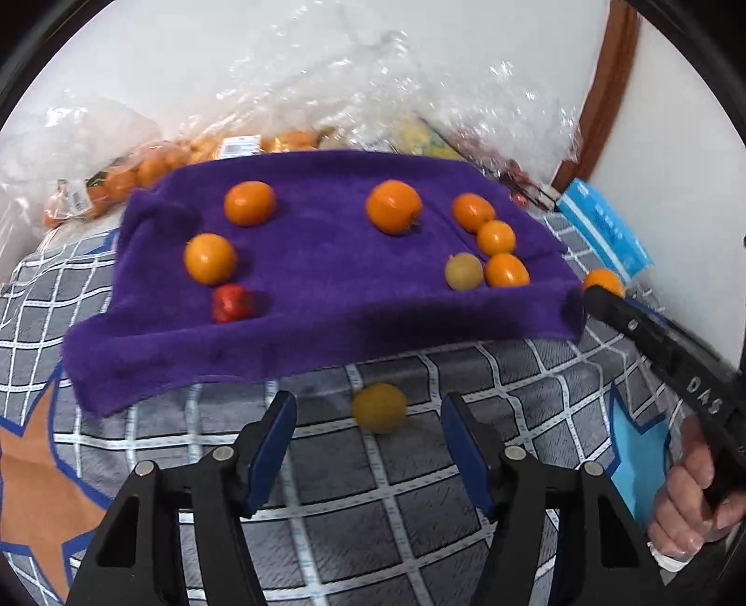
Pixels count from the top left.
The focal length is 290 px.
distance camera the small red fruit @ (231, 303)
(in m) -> 0.138 meters
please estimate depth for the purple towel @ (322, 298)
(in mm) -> 175 millimeters
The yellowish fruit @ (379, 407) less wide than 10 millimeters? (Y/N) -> N
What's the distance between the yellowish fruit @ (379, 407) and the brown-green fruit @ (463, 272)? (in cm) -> 11.1 centimeters
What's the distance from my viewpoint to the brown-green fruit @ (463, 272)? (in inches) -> 7.3 inches
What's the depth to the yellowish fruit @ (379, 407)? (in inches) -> 4.9 inches
